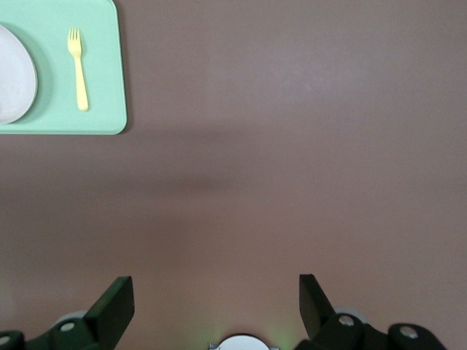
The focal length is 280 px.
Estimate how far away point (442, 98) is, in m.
0.534
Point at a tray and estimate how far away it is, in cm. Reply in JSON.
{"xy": [102, 110], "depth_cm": 57.9}
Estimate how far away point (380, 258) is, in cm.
63.1
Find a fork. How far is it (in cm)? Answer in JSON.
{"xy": [76, 69], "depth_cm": 55.9}
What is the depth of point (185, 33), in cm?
53.3
